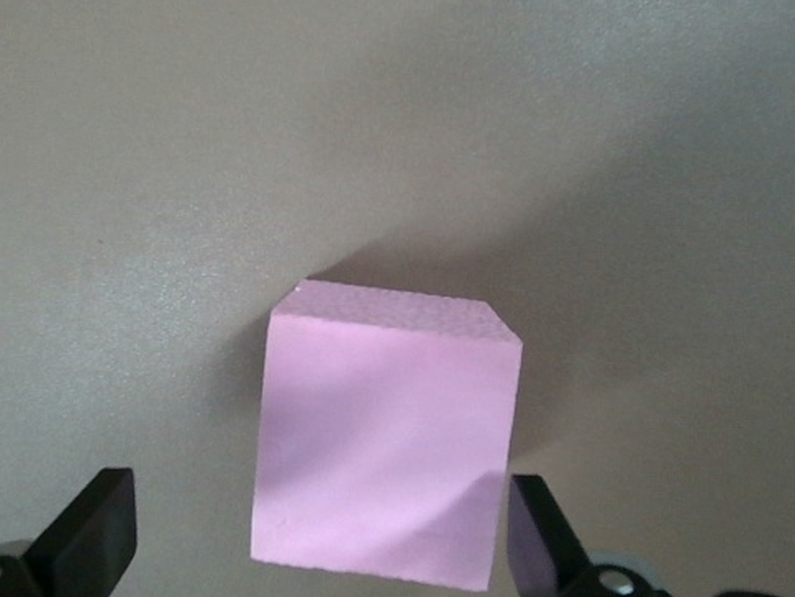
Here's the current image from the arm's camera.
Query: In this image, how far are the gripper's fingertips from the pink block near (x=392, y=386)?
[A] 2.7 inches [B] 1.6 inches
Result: B
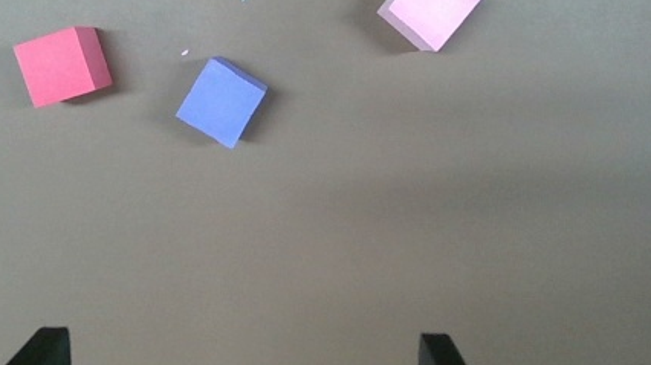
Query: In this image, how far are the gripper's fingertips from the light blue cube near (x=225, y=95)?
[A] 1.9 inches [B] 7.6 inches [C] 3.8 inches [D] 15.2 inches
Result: D
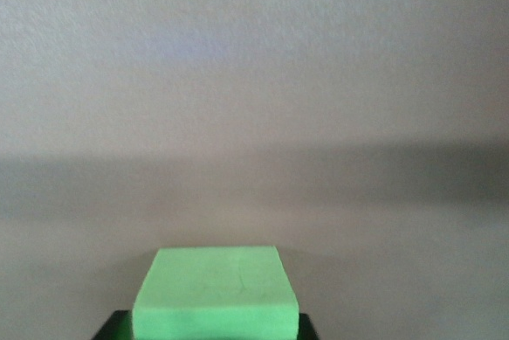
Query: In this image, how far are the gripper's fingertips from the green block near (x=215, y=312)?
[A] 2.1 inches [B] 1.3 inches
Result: A
